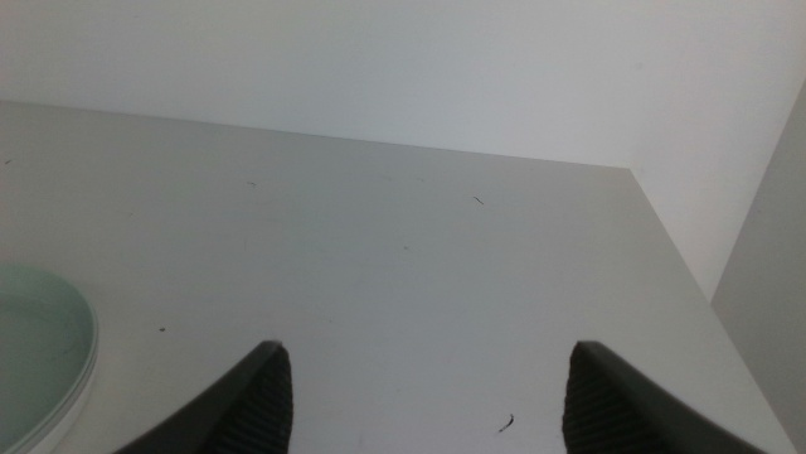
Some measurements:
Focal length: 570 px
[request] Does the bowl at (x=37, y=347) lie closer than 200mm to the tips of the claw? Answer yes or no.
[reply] no
